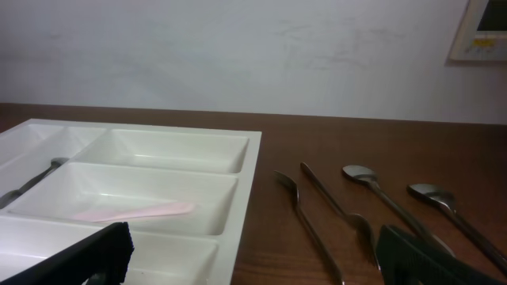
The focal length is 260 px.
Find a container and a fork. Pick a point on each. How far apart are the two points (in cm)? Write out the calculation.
Container: at (246, 186), depth ≈ 30.4 cm
Fork: at (305, 222), depth ≈ 32.5 cm
Offset across the image ≈ 8.9 cm
Depth offset = 32.5 − 30.4 = 2.1 cm
Straight-line distance = √(offset across the image² + depth offset²) = √(8.9² + 2.1²) = 9.1 cm
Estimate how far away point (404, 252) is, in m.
0.077
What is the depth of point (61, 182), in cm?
34.5
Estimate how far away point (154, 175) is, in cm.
34.5
